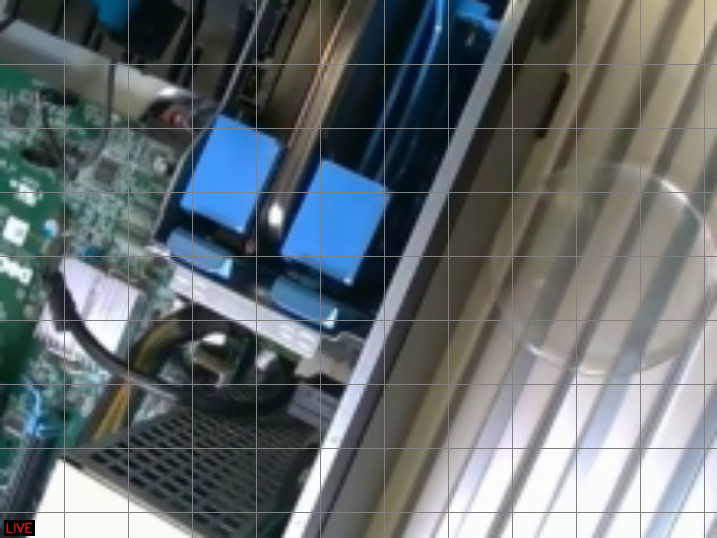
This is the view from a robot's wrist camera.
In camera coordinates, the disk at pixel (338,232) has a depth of 18.4cm.
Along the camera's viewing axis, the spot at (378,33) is 19.7cm out.
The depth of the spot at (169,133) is 34.0cm.
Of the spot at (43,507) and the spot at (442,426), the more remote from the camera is the spot at (442,426).
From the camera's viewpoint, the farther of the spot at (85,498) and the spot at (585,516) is the spot at (585,516).
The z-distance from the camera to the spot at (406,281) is 16.6cm.
